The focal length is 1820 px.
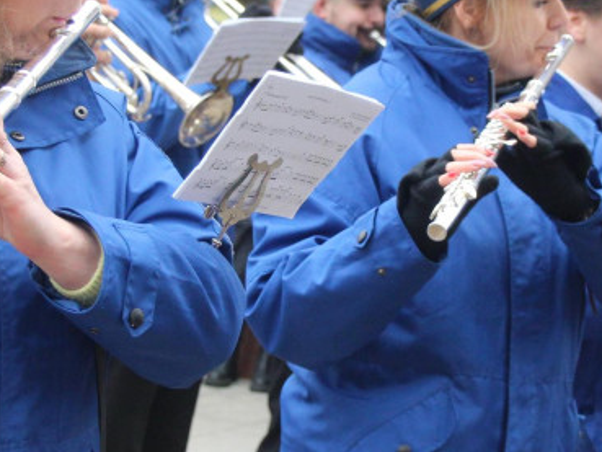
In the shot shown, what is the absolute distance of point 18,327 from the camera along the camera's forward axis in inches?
91.9

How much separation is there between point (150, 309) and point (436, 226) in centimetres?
66

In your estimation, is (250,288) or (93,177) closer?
(93,177)

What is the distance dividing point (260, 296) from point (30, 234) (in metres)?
1.00

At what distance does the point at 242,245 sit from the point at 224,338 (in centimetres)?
390

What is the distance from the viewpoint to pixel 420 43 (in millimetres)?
3324

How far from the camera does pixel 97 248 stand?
7.48 ft

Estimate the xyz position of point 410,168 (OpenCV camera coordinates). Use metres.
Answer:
(0.19, -0.10, 3.21)

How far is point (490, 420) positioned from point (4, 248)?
111 cm

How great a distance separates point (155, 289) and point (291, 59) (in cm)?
343

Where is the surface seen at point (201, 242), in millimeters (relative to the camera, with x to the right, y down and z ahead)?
(-139, 23, 2544)

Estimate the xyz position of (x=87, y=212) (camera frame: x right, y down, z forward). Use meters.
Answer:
(-0.28, -0.02, 2.37)

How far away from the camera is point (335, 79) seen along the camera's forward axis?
21.2ft

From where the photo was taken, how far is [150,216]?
2.61 meters

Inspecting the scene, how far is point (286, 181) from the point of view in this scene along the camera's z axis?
2911 millimetres

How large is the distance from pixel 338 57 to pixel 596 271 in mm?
3975

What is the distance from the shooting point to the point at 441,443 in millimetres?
3089

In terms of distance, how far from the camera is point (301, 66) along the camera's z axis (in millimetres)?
5699

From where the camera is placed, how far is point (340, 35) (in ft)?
23.1

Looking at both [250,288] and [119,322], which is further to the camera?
[250,288]
